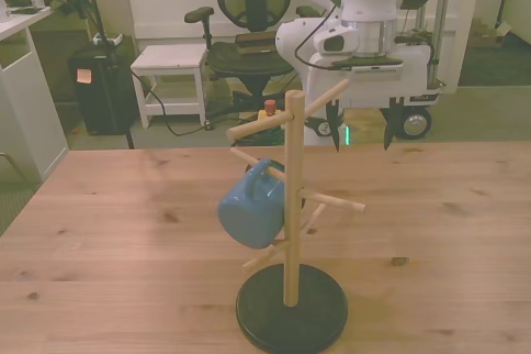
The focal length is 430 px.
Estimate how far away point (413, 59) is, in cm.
69.1
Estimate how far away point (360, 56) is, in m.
0.683
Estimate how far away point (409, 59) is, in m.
0.691
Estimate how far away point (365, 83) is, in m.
0.711
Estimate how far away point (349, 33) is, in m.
0.660
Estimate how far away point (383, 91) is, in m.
0.716
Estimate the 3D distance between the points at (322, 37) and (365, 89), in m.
0.111
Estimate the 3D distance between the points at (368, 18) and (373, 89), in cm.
12.0
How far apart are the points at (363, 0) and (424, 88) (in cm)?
18.0
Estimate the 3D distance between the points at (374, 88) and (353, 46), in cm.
8.6
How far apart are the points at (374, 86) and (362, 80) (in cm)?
2.2
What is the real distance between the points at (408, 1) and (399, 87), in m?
0.145
